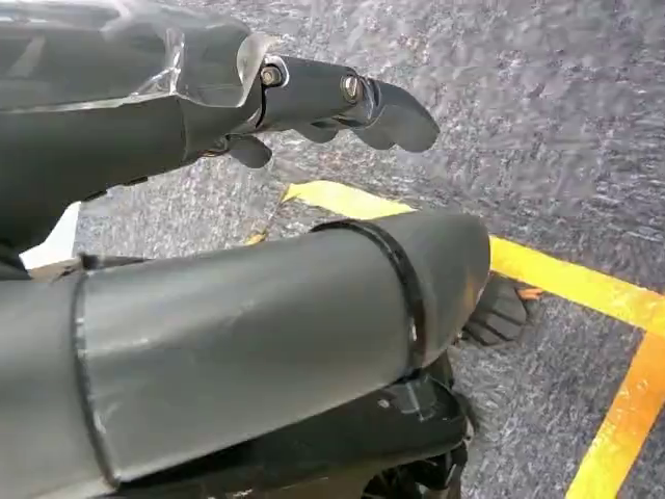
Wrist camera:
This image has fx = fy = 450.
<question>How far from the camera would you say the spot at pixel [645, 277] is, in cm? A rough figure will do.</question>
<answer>53 cm</answer>
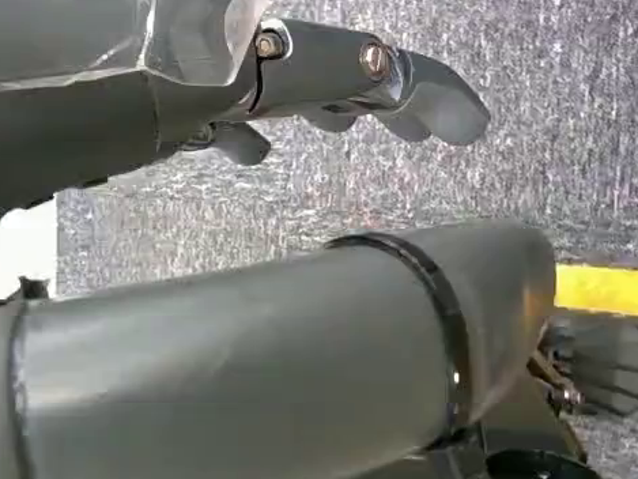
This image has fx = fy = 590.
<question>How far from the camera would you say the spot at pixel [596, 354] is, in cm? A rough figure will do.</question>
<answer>58 cm</answer>
